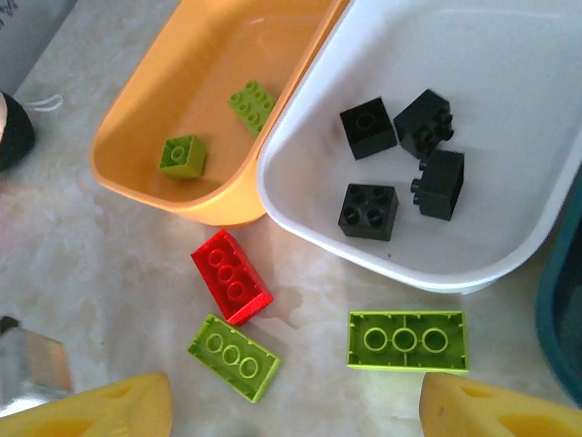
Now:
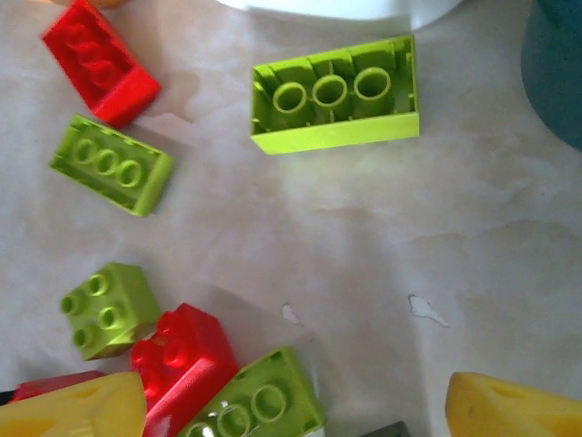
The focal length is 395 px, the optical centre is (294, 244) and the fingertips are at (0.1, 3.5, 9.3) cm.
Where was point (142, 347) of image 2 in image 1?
out of view
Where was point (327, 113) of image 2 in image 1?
[402, 355]
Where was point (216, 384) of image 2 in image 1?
out of view
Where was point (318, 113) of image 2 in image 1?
[396, 354]
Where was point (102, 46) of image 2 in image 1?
[235, 269]
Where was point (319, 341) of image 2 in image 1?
out of view
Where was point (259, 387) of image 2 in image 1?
out of view
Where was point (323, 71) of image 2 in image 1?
[399, 321]
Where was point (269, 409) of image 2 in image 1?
out of view
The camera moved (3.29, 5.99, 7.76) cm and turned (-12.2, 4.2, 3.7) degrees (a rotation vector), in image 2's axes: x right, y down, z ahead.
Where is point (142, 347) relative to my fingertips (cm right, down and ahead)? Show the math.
In image 1: out of view, so can't triangulate
Estimated depth ≈ 14.9 cm
Right of the camera = (x - centre x) * depth / focal length = (142 - 294) * 14.9 / 395 = -5.7 cm
Down from the camera = (y - centre y) * depth / focal length = (347 - 244) * 14.9 / 395 = 3.9 cm
From the fingertips = (right, down, depth) - fingertips = (-5.7, 3.9, 14.9) - (0.1, 3.5, 9.3) = (-5.8, 0.4, 5.6) cm
Between the fingers? no
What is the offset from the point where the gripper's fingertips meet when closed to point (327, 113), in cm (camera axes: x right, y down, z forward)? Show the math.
In image 1: (402, 355)
Lens distortion: small
Corrected for the turn = (402, 355) rotated by (12.2, -4.2, -3.7) degrees = (372, 261)
Disparity in y = 261 - 113 = 148 px
Pixels from centre = 261 - 244 = 17 px
Depth = (focal length * move down - pixels from centre * move ahead) / disparity = (395 * 5.99 - 17 * 7.76) / 148 = (2366.05 - 131.92) / 148 = 2234.13 / 148 = 15.1 cm
Right of the camera = (x - centre x) * depth / focal length = (327 - 294) * 15.1 / 395 = 1.3 cm
Down from the camera = (y - centre y) * depth / focal length = (113 - 244) * 15.1 / 395 = -5.0 cm
From the fingertips = (right, down, depth) - fingertips = (1.3, -5.0, 15.1) - (0.1, 3.5, 9.3) = (1.2, -8.5, 5.8) cm
Between the fingers? no
